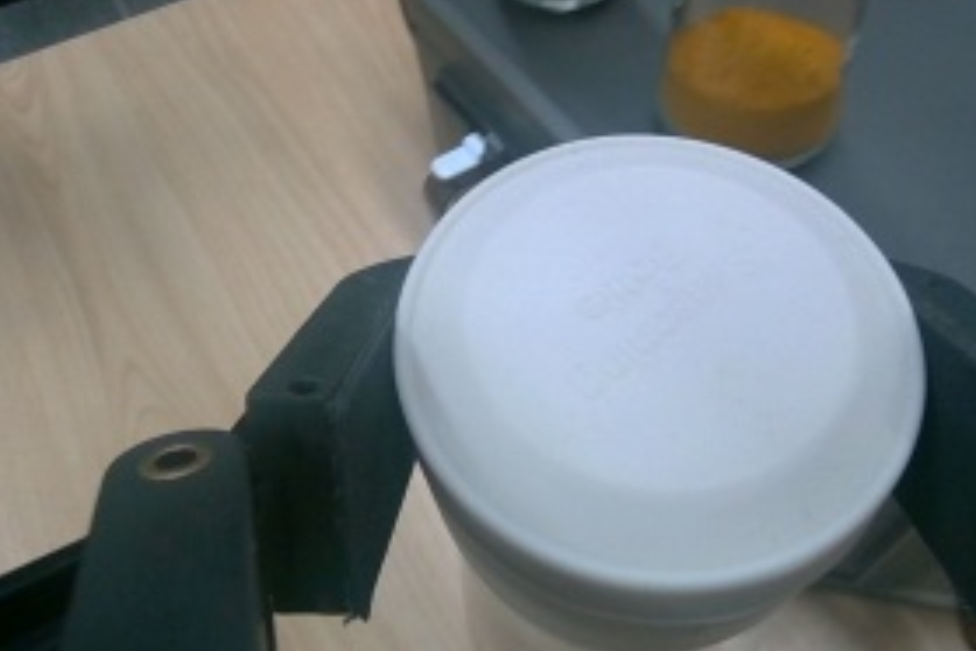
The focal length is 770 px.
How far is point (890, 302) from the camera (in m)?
0.091
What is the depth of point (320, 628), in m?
0.327
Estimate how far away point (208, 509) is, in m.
0.062
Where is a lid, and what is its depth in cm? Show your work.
Location: (659, 358)
Opposite edges: (400, 376), (921, 376)
Apparent size = 921 − 400 = 521 px
Physical size ≈ 5.8 cm
Depth = focal length × physical size / apparent size = 770 × 5.8 / 521 = 8.6 cm
